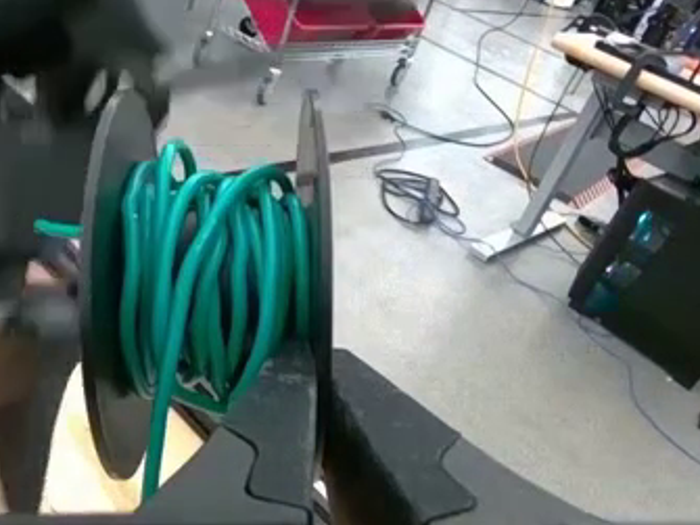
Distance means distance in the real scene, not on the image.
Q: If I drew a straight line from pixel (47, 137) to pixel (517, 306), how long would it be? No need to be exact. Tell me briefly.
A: It's about 2.2 m.
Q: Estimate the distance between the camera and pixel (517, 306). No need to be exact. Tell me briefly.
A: 2.3 m from the camera.
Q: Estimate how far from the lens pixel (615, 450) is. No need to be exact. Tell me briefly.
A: 1.8 m.
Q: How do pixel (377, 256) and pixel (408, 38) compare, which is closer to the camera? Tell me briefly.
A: Pixel (377, 256).
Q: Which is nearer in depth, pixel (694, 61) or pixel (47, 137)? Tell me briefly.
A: Pixel (47, 137) is nearer.
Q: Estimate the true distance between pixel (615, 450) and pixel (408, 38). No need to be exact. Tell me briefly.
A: ~2.4 m
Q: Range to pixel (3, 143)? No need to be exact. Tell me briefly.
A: Roughly 0.2 m from the viewpoint.
